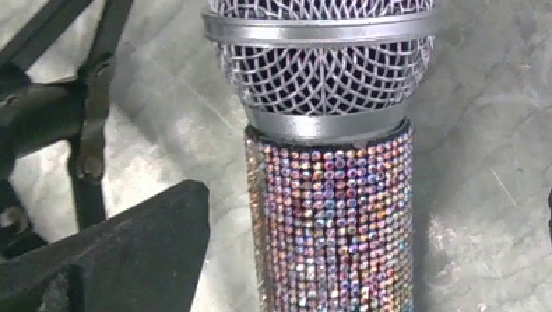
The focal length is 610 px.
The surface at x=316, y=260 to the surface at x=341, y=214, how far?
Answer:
1.2 cm
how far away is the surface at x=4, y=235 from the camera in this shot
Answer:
14.2 cm
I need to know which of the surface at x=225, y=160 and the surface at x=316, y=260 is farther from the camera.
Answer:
the surface at x=225, y=160
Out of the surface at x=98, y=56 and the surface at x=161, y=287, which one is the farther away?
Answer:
the surface at x=98, y=56
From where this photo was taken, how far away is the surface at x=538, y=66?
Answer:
14.6 cm
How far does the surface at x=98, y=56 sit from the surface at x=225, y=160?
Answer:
4.6 cm
